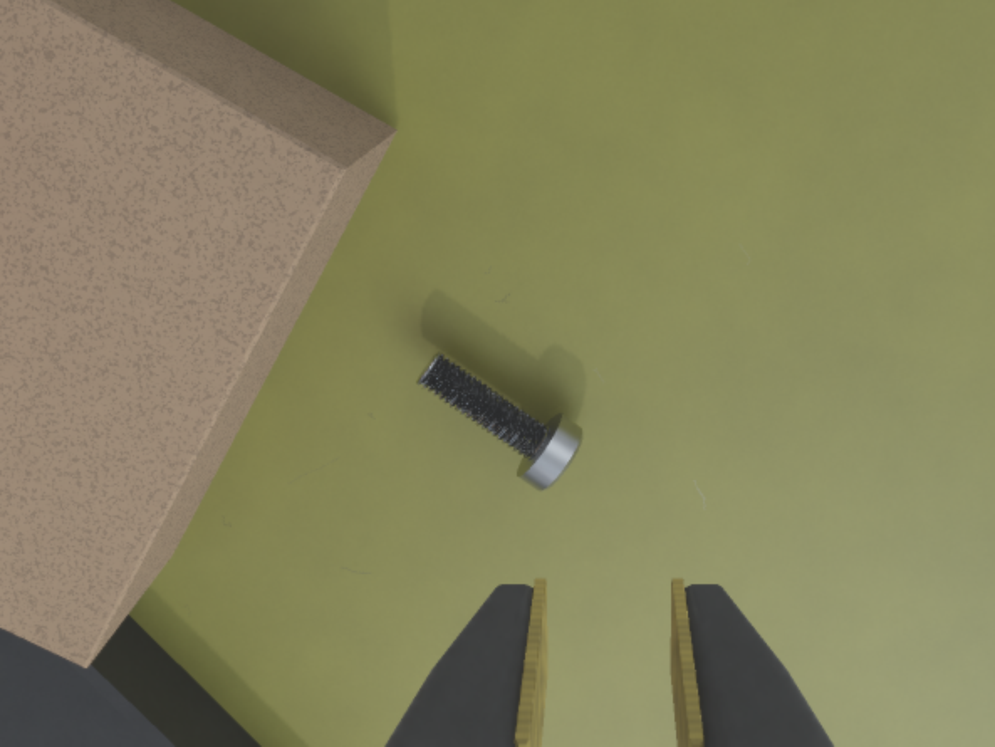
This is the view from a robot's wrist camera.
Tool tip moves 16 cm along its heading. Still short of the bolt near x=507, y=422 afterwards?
Nope

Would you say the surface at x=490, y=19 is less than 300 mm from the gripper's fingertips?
Yep

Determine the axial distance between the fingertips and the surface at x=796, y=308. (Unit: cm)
13.0 cm along the approach axis.

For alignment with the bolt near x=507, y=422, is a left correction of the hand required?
Yep

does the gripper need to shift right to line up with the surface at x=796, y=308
Yep

